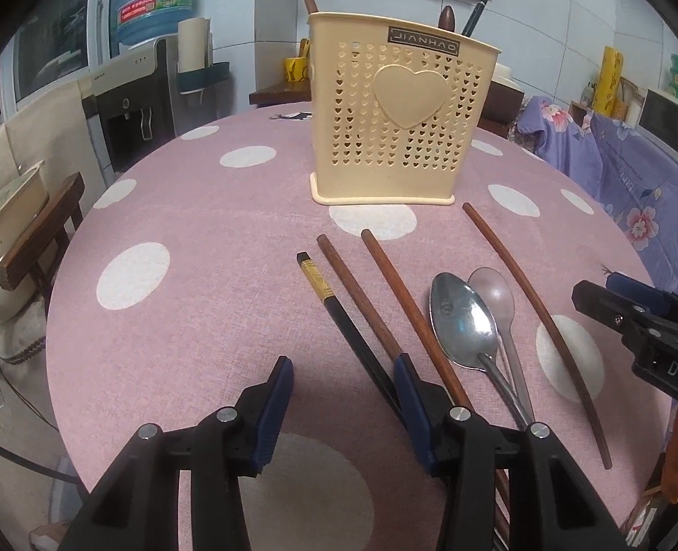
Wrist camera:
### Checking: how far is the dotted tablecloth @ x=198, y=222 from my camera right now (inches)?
8.2 in

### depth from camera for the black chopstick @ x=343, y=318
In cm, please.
14.7 cm

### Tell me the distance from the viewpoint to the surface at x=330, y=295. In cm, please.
15.8 cm

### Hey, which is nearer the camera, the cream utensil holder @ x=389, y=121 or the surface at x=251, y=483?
the surface at x=251, y=483

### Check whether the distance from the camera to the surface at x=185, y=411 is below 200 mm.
yes

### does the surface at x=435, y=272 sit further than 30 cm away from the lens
no

